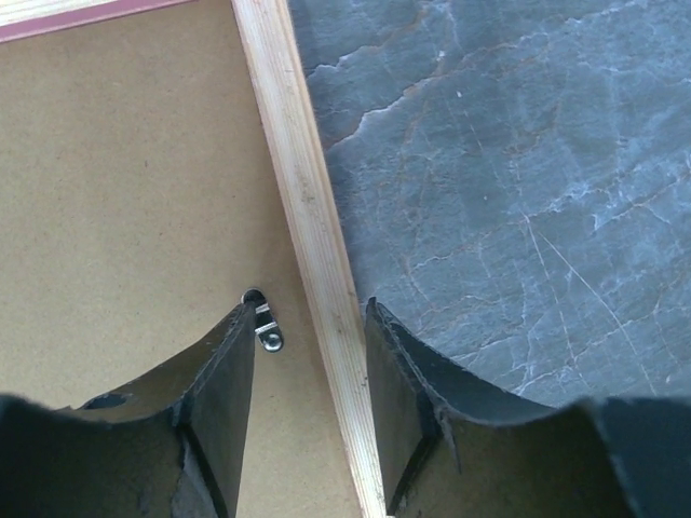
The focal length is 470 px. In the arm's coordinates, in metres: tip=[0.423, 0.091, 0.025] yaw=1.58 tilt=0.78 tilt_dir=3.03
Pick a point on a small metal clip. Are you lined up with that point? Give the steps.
Small metal clip: pixel (268, 331)
Going straight down, the gripper lands at: (309, 310)
Gap right in the image ≈ -0.014 m
Gap up in the image ≈ -0.009 m
Image right, in the arm's axes = (cos(yaw), sin(yaw)) = (cos(1.58), sin(1.58)) = (-0.009, 1.000)
Image up, in the arm's axes = (-sin(yaw), cos(yaw)) = (-1.000, -0.009)
Move = gap right × image right + gap up × image up = -0.014 × (-0.009, 1.000) + (-0.009) × (-1.000, -0.009) = (0.009, -0.014) m
New position = tip + move = (0.423, 0.091) + (0.009, -0.014) = (0.432, 0.077) m
Distance to move = √(0.009² + (-0.014)²) = 0.017 m
Lined up (within 0.02 m)? 0.017 < 0.02, so yes
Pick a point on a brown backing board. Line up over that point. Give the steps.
Brown backing board: pixel (73, 229)
Going straight down, the gripper lands at: (309, 310)
Gap right in the image ≈ -0.074 m
Gap up in the image ≈ 0.027 m
Image right, in the arm's axes = (cos(yaw), sin(yaw)) = (cos(1.58), sin(1.58)) = (-0.009, 1.000)
Image up, in the arm's axes = (-sin(yaw), cos(yaw)) = (-1.000, -0.009)
Move = gap right × image right + gap up × image up = -0.074 × (-0.009, 1.000) + 0.027 × (-1.000, -0.009) = (-0.026, -0.074) m
New position = tip + move = (0.423, 0.091) + (-0.026, -0.074) = (0.397, 0.017) m
Distance to move = √((-0.026)² + (-0.074)²) = 0.078 m
Lined up to begin with (within 0.02 m)? 0.078 ≥ 0.02, so no
